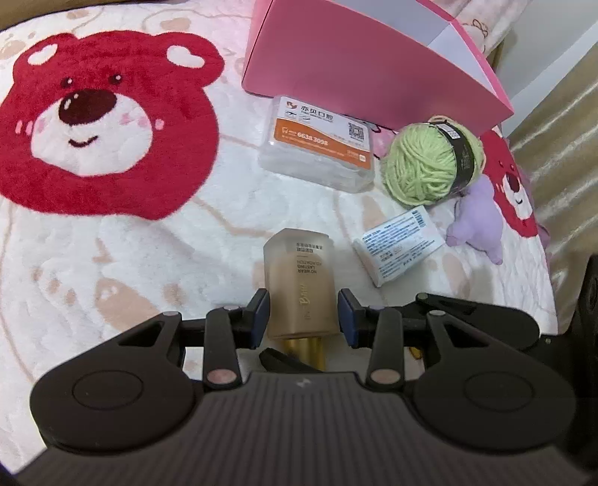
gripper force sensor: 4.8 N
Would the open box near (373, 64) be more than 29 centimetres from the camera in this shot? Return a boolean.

false

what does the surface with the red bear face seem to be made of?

soft plush fabric

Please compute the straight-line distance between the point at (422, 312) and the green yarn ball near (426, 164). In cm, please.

11.0 centimetres

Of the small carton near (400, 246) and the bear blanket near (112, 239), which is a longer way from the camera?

the small carton

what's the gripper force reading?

4.8 N

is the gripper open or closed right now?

It's partly open, with a finger on each side of the bottle.

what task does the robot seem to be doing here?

grasping a bottle

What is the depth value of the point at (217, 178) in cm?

18.8 centimetres

